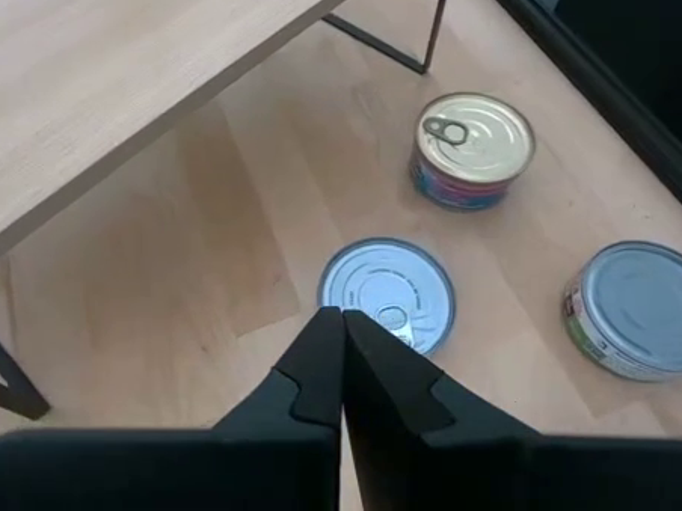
I'm wondering whether the gold-topped tin at (474, 149) is less wide than 6 in.
A: No B: Yes
B: Yes
As seen in the photo, which lies farther from the camera: the grey-lidded tin at (648, 311) or the gold-topped tin at (474, 149)?
A: the gold-topped tin B: the grey-lidded tin
A: the gold-topped tin
Estimate the distance between the camera and the light-topped pull-tab tin at (387, 296).
A: 39 in B: 21 in C: 12 in D: 7 in
C: 12 in
